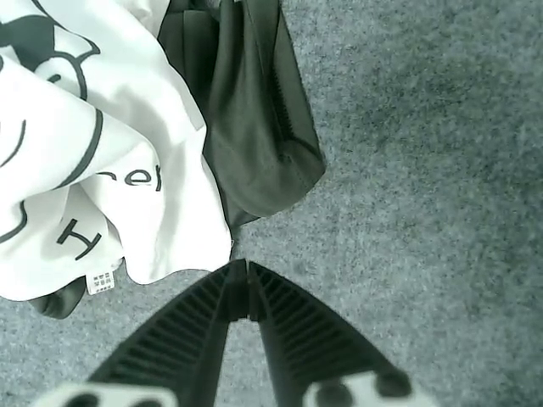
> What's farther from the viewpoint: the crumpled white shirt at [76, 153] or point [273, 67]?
Point [273, 67]
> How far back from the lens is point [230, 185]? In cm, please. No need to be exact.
Approximately 17 centimetres
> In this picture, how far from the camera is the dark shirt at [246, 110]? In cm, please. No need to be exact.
Approximately 17 centimetres
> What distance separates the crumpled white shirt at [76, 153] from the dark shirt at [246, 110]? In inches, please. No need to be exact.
Approximately 3 inches
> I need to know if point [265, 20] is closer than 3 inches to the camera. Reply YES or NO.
NO
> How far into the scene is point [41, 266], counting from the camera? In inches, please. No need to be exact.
Approximately 6 inches
